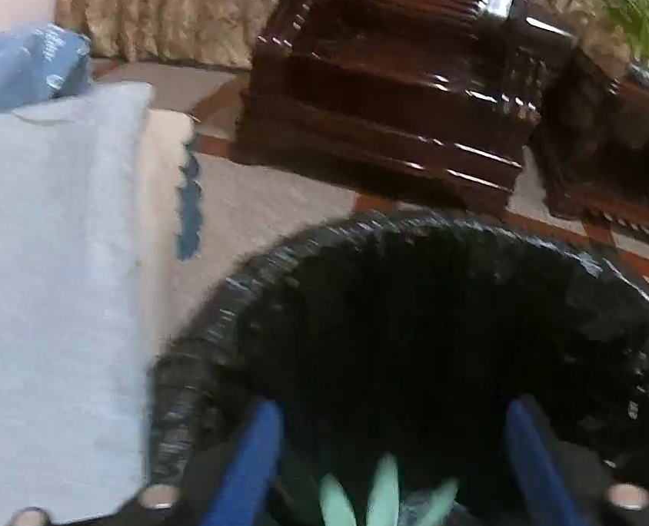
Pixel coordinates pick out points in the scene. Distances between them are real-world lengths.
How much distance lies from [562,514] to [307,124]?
49.68 inches

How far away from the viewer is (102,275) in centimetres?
24.9

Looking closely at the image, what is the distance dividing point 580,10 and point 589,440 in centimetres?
176.1

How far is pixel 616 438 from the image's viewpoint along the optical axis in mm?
264

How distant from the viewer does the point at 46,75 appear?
0.779 metres

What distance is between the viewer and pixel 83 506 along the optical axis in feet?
0.509

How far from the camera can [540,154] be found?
163.1cm

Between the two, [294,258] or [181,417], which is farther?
[294,258]

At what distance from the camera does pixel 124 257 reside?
0.283m

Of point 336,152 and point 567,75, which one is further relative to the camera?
point 567,75

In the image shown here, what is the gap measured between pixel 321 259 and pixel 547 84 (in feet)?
5.870

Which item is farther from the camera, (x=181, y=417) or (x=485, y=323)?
(x=485, y=323)

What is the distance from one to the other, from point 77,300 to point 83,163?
134 millimetres

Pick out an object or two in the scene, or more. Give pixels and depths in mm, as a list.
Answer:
- blue cloth [31, 264]: 263 mm
- bin [439, 325]: 336 mm

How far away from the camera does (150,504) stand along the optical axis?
7.5cm

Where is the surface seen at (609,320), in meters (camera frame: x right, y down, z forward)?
(0.191, 0.038, 0.277)

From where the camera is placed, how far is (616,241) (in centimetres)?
133.6

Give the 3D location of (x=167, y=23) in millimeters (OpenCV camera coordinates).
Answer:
(-793, -1151, 1993)
